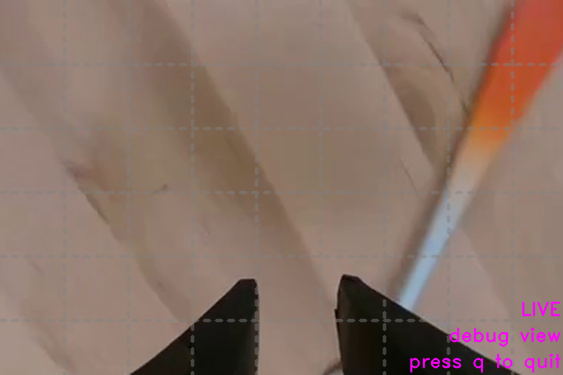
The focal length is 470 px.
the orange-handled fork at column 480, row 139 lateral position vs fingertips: 5.0cm to the right
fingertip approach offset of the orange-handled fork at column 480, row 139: 3.1cm
